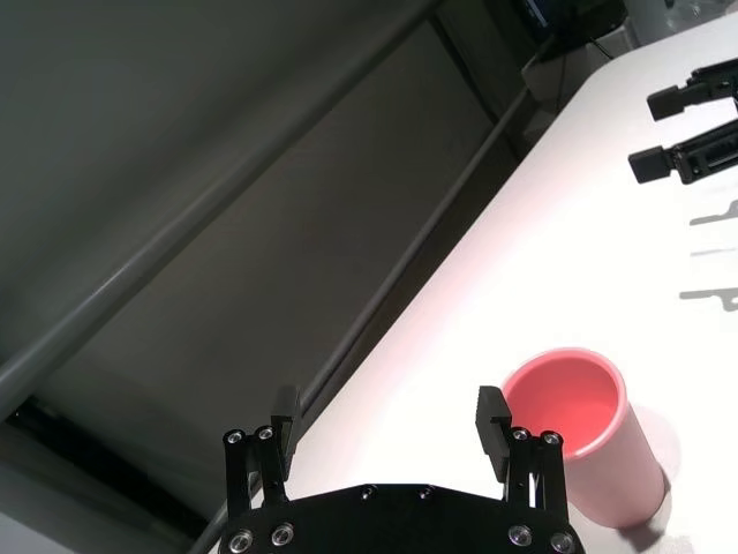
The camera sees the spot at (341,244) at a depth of 106.8 cm.
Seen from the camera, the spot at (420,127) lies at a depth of 125.5 cm.
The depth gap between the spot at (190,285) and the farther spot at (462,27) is 54.1 cm.
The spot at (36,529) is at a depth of 41.9 cm.
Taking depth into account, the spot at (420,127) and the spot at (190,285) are 76.3 cm apart.
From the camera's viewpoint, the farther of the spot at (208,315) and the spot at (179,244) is the spot at (208,315).
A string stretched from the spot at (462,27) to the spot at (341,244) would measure 84.9 cm.
